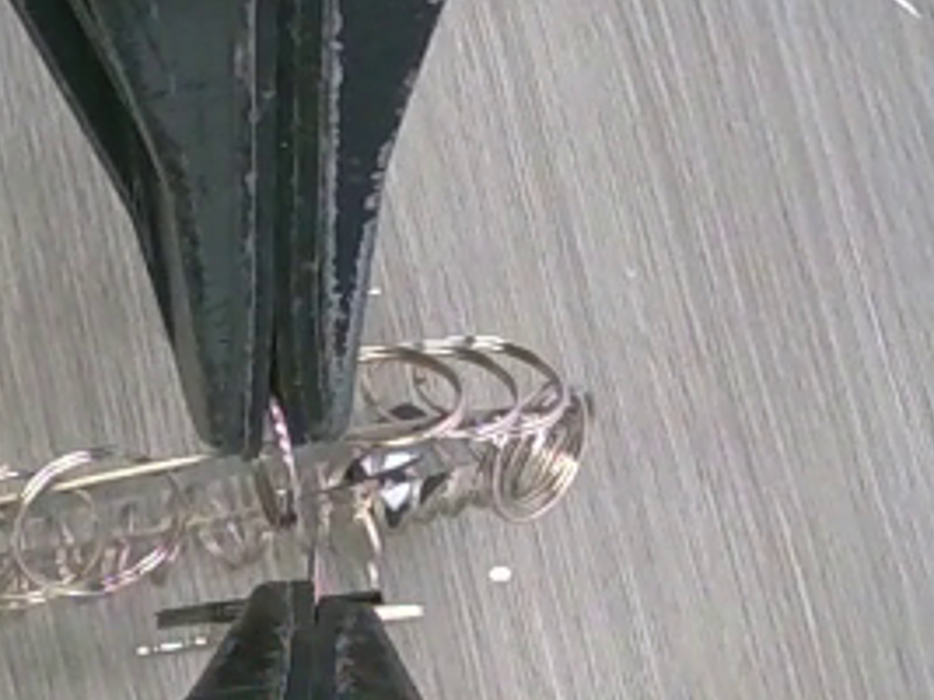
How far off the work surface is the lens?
13 inches.
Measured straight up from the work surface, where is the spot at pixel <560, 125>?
0 inches.
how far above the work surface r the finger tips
7 inches.
